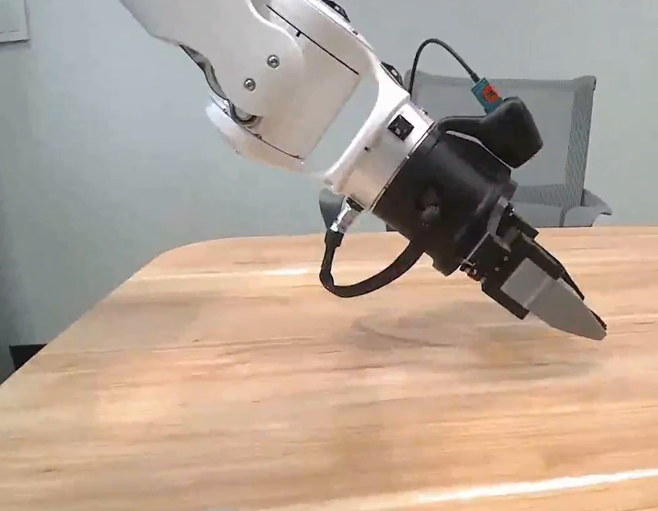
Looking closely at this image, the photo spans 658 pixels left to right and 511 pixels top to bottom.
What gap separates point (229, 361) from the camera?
41.1cm

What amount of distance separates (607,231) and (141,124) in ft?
4.99

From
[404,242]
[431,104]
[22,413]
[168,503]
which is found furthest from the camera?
[431,104]

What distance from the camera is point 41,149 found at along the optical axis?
1913 mm

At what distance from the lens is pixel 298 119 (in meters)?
0.39

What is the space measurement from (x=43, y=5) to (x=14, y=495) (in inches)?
73.06

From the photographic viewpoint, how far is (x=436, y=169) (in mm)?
379

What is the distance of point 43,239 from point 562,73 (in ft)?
5.68

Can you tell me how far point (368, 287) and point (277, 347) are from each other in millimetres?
82

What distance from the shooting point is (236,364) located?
403 mm

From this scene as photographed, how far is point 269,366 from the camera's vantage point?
400 millimetres

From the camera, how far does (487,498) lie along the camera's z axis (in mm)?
252

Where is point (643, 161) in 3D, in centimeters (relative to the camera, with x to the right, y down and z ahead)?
(109.4, -36.0, 204.7)

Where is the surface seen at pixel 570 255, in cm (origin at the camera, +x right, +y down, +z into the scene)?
(25.8, -0.8, 63.7)

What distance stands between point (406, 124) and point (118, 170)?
1716 mm

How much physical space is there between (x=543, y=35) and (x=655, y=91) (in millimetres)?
452

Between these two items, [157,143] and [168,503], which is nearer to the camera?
[168,503]

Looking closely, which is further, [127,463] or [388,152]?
[388,152]

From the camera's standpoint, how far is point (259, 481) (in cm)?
27.9

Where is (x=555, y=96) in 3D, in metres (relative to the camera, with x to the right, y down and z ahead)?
(0.509, -0.377, 1.378)

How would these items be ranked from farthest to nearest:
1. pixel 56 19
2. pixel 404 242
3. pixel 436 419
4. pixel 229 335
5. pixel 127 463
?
pixel 56 19
pixel 404 242
pixel 229 335
pixel 436 419
pixel 127 463

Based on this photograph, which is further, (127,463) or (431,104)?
(431,104)

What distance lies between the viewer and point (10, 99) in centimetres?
186.9
